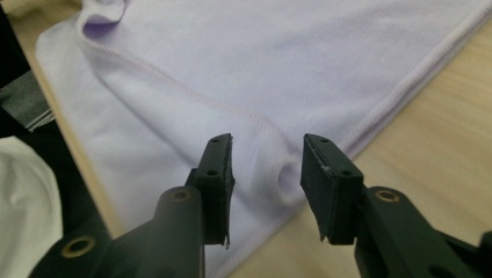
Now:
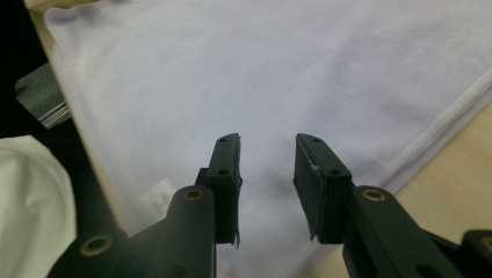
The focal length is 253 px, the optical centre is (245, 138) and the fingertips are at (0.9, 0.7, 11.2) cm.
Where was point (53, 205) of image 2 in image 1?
[39, 201]
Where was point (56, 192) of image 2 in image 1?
[41, 189]
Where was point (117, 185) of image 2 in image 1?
[104, 183]
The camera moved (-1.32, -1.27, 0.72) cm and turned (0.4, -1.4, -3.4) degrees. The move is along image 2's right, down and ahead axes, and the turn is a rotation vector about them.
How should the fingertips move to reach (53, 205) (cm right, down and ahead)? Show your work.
In image 1: (39, 201)
Lens distortion: small
Without the rotation = (39, 201) rotated by (-0.4, 1.4, 3.4) degrees = (45, 190)
Parallax in y = 190 - 205 = -15 px
Pixels from centre = 190 - 138 = 52 px
Depth = (focal length × move down - pixels from centre × move ahead) / parallax = (253 × (-1.27) - 52 × 0.72) / (-15) = (-321.31 - 37.44) / (-15) = -358.75 / (-15) = 23.9 cm
Right of the camera ≈ -18.3 cm
Down from the camera ≈ 6.4 cm
Offset = (right, down, depth) - fingertips = (-18.3, 6.4, 23.9) - (0.9, 0.7, 11.2) = (-19.2, 5.7, 12.7) cm
Between the fingers? no
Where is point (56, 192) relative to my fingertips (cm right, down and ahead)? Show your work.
In image 1: (41, 189)
Lens distortion: small
Without the rotation = (41, 189) rotated by (-0.4, 1.4, 3.4) degrees = (48, 178)
Parallax in y = 178 - 192 = -14 px
Pixels from centre = 178 - 138 = 40 px
Depth = (focal length × move down - pixels from centre × move ahead) / parallax = (253 × (-1.27) - 40 × 0.72) / (-14) = (-321.31 - 28.8) / (-14) = -350.11 / (-14) = 25.0 cm
Right of the camera ≈ -18.9 cm
Down from the camera ≈ 5.4 cm
Offset = (right, down, depth) - fingertips = (-18.9, 5.4, 25.0) - (0.9, 0.7, 11.2) = (-19.8, 4.7, 13.8) cm
Between the fingers? no
